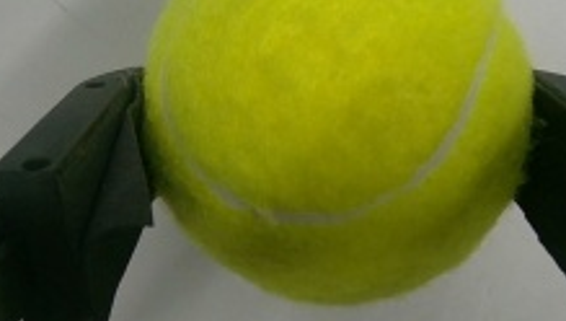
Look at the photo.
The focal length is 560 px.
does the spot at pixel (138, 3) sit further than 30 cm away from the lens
no
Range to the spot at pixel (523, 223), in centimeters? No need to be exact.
16
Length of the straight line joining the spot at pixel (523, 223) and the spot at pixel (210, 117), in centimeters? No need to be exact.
13
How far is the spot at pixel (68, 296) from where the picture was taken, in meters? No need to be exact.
0.07
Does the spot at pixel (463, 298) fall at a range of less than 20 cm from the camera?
yes
